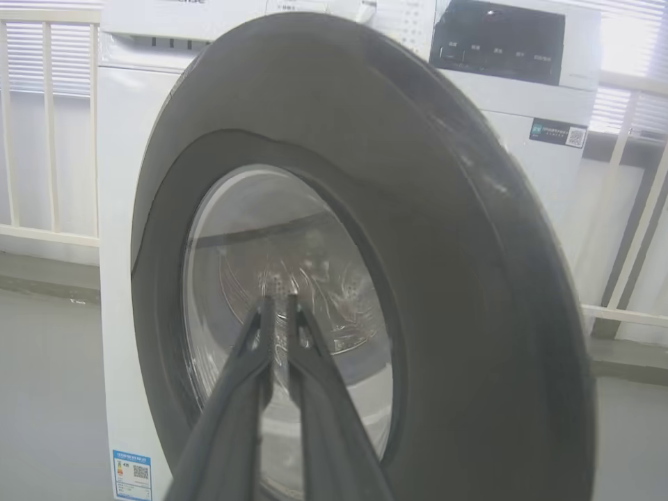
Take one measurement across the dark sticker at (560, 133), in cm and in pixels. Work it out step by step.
Real size ≈ 6.5 cm
Edges: (531, 128), (586, 138)
Size in pixels = √((586 − 531)² + (138 − 128)²) = 56 px
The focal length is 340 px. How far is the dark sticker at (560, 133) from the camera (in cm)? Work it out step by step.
Depth = focal length × real size ÷ size in pixels = 340 × 6.5 ÷ 56 = 39.5 cm
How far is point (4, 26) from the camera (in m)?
1.18
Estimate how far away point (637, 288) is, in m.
1.38
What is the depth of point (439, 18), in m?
0.38
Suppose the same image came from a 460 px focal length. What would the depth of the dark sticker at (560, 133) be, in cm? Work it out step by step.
Depth = focal length × real size ÷ size in pixels = 460 × 6.5 ÷ 56 = 53.4 cm
